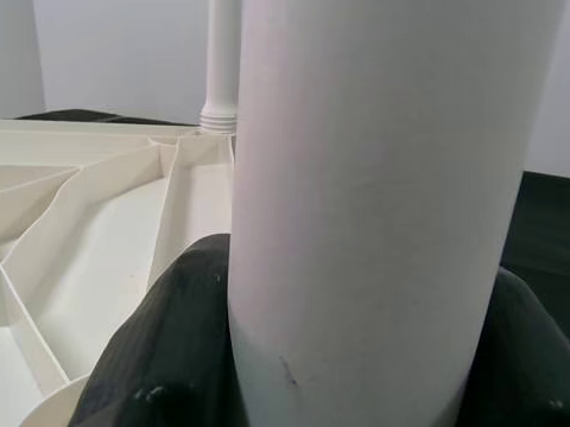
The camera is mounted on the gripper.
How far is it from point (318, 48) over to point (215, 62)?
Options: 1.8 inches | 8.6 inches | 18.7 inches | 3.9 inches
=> 18.7 inches
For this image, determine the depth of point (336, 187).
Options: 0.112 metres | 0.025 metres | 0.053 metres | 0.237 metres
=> 0.053 metres
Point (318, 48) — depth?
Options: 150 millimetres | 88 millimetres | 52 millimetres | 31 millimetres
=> 52 millimetres
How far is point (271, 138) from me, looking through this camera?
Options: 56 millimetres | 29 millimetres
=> 56 millimetres
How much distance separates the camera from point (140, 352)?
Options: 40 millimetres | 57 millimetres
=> 57 millimetres
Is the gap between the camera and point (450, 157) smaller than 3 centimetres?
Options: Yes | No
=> No
